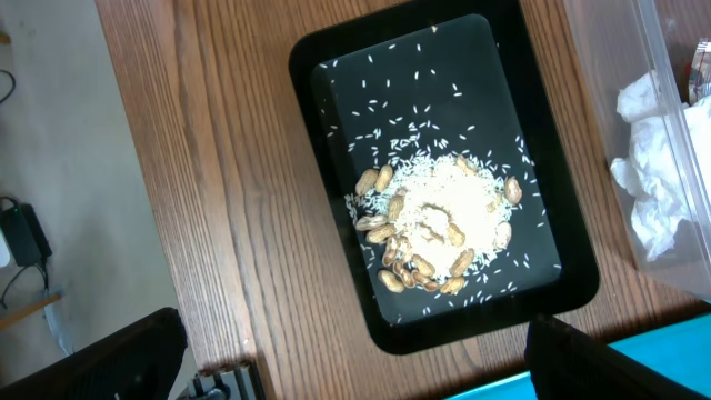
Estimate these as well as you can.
In this image, the depth of the point at (669, 90) is roughly 218mm.
The camera is separated from the black tray near (333, 68) by 325mm.
The point at (74, 158) is more remote from the camera than the point at (329, 278) by 836mm.
Between the point at (329, 278) and the black tray near (333, 68), the distance is 191mm.
The Euclidean distance from the point at (278, 127) to the point at (293, 136) measures 17mm.
Looking through the camera, the point at (281, 281) is about 337mm away.
Along the camera's viewing axis, the point at (278, 127) is 332mm out.
The actual distance between the point at (552, 78) and the point at (669, 90) is close to 107mm.
